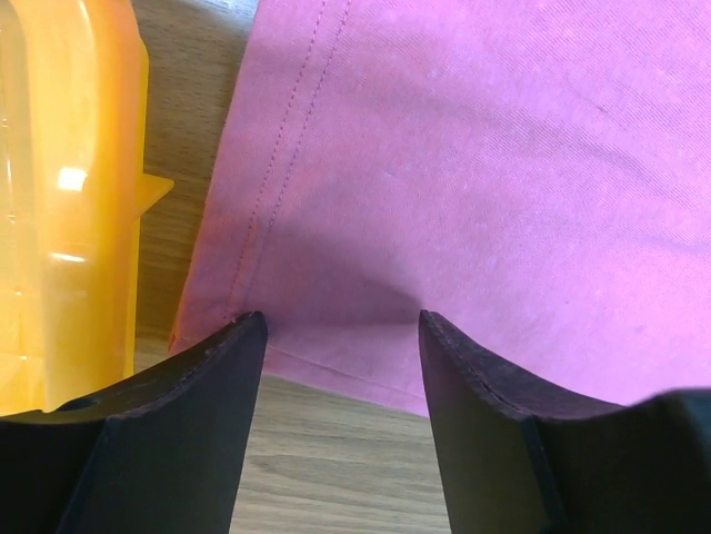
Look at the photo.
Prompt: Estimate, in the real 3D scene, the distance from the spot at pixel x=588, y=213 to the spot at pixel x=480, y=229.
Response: 37 mm.

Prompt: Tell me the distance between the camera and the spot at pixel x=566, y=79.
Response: 126 mm.

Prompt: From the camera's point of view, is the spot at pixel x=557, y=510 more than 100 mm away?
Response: No.

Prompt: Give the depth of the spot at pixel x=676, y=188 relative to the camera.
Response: 141 mm.

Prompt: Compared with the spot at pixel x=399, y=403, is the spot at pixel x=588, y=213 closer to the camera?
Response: Yes.

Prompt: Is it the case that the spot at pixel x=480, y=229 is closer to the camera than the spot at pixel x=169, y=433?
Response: No.

